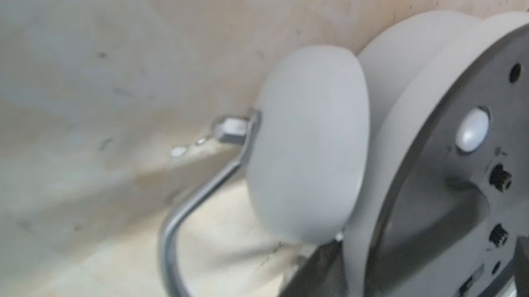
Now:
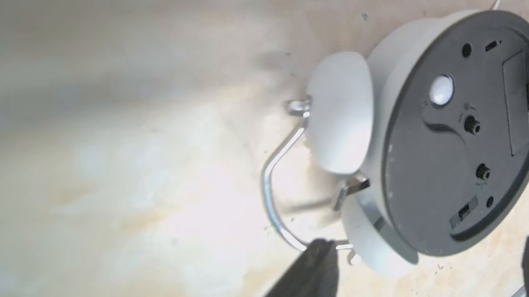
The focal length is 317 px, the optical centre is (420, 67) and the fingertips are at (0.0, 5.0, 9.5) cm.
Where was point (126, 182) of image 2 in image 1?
out of view
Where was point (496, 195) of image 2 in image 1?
[504, 258]
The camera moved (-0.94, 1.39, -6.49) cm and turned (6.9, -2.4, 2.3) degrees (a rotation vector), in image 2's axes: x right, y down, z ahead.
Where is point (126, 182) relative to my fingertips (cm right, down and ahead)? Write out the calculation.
Same point in image 1: out of view, so can't triangulate
Estimated depth: about 11.4 cm
Right of the camera: about -10.6 cm
Down from the camera: about 3.9 cm
From the fingertips = (right, down, depth) - fingertips = (-10.6, 3.9, 11.4) - (0.0, 5.0, 9.5) = (-10.6, -1.1, 1.9) cm
If I closed now, would that point be between the fingertips? no
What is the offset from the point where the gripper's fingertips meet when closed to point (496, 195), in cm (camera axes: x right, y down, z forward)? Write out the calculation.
Same point in image 1: (504, 258)
Lens distortion: small
With the camera's turn undone = (504, 258) rotated by (-6.9, 2.4, -2.3) degrees = (536, 313)
Shift in y = 313 - 195 = 118 px
Pixels from centre = 313 - 67 = 246 px
Depth = (focal length * move down - pixels from centre * move ahead) / shift = (317 * 1.39 - 246 * (-6.49)) / 118 = (440.63 - (-1596.54)) / 118 = 2037.17 / 118 = 17.3 cm
Right of the camera: about 4.1 cm
Down from the camera: about 6.5 cm
From the fingertips = (right, down, depth) - fingertips = (4.1, 6.5, 17.3) - (0.0, 5.0, 9.5) = (4.1, 1.5, 7.8) cm
If I closed now, would that point be between the fingertips? no
